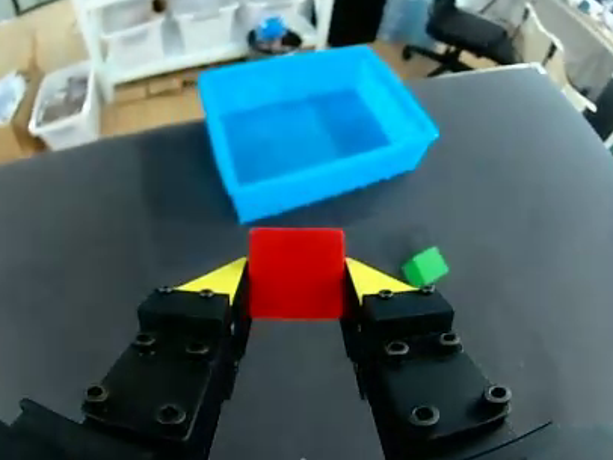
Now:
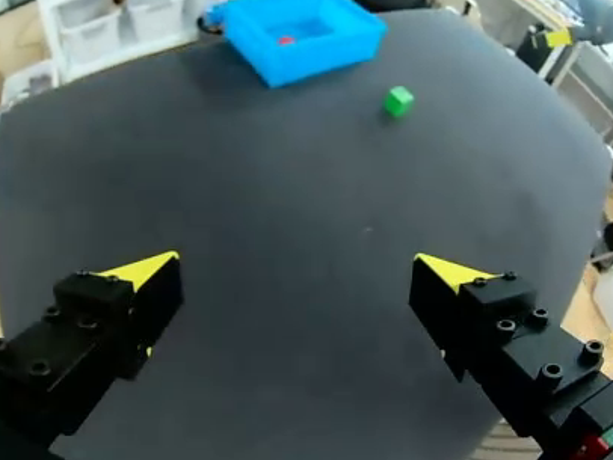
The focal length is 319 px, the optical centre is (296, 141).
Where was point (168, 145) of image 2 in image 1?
[94, 293]
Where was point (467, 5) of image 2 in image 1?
[551, 47]
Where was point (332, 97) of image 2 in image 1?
hidden
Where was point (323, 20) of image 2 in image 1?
[362, 97]
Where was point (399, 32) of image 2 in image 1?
[464, 107]
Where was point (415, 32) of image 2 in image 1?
[485, 105]
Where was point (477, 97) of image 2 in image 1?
[547, 234]
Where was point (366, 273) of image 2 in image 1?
out of view
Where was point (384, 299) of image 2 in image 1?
out of view
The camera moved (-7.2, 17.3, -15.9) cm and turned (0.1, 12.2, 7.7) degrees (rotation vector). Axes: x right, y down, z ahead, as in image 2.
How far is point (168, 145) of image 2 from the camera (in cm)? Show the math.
Same point in image 1: (94, 293)
Lens distortion: too large to triangulate
Estimated depth ~ 35.3 cm
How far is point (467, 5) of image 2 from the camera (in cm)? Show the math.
Same point in image 1: (551, 47)
Lens distortion: too large to triangulate
Estimated depth ~ 141.8 cm
